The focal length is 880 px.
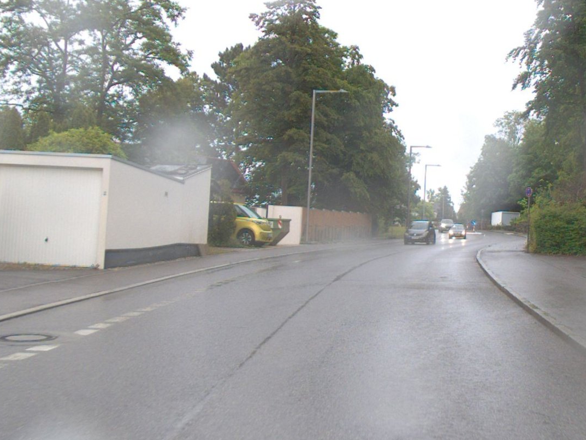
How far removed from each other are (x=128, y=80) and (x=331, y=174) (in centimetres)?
2376

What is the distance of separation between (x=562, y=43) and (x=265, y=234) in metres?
16.7

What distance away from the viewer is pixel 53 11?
1951 inches

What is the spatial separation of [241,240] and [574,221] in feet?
46.9

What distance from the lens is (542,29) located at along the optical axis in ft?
148

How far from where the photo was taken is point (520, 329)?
1206cm

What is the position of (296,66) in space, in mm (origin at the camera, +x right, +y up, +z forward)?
(282, 10630, 64626)

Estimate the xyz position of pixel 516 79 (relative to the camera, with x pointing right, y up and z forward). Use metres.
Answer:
(11.27, 6.77, 43.67)

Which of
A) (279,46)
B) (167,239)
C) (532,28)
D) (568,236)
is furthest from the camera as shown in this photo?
(279,46)

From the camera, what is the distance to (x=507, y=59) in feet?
147

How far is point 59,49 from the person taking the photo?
51.1 metres

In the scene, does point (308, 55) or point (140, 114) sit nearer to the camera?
point (140, 114)

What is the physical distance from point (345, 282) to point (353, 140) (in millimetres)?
51091

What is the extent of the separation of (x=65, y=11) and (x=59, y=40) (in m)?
1.49

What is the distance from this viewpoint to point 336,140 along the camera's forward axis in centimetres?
6115

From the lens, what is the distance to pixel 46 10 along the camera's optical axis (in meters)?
49.7

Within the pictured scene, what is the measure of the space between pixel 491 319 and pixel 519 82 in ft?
108

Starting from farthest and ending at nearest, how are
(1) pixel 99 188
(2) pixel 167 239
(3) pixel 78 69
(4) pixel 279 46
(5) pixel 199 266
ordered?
(4) pixel 279 46 > (3) pixel 78 69 > (2) pixel 167 239 > (5) pixel 199 266 > (1) pixel 99 188

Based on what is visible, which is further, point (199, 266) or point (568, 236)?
point (568, 236)

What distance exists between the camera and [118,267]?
22.1 metres

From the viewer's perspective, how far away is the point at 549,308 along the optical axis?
14.1 metres

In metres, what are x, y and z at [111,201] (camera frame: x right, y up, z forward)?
(-4.31, 0.42, 21.63)

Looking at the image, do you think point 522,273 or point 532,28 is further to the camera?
point 532,28
